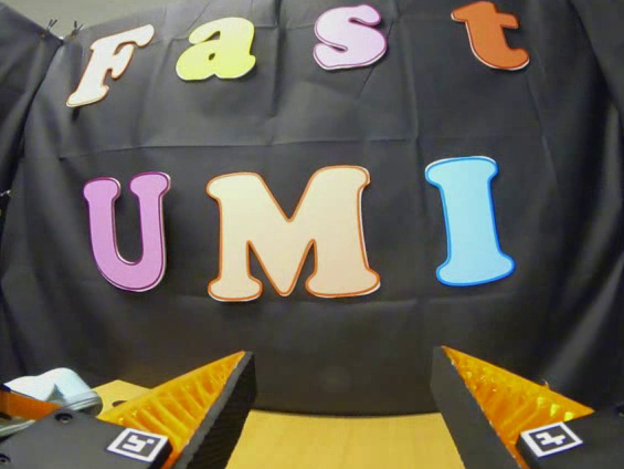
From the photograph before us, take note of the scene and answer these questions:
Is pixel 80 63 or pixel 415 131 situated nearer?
pixel 415 131

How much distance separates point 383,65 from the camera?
2.668 ft

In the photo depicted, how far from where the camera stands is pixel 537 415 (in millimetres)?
85

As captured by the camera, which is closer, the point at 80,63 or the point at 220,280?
the point at 220,280

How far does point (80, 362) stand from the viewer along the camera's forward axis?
83.4cm

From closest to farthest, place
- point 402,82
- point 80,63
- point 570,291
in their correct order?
point 570,291 < point 402,82 < point 80,63

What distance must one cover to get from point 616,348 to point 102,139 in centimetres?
157.8

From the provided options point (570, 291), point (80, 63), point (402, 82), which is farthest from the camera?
point (80, 63)

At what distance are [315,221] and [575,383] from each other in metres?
0.836

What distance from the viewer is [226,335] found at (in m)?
0.787

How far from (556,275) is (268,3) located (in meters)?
1.192

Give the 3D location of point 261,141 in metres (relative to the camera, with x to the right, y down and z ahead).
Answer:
(-0.127, -0.254, 0.827)

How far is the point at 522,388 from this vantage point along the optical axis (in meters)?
0.103

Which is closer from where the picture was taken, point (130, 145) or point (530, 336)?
point (530, 336)

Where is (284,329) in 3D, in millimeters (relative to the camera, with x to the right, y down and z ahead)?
(-65, 243, 776)

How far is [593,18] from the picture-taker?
623 mm

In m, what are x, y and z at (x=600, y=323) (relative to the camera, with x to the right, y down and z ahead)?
(0.717, 0.287, 0.653)

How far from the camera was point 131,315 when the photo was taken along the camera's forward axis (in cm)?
81.5

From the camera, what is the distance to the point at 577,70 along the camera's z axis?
0.686 meters

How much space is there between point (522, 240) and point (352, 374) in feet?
1.693

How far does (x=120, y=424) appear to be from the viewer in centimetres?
8.7

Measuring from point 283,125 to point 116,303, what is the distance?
2.242 ft

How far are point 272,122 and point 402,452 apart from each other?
0.907m
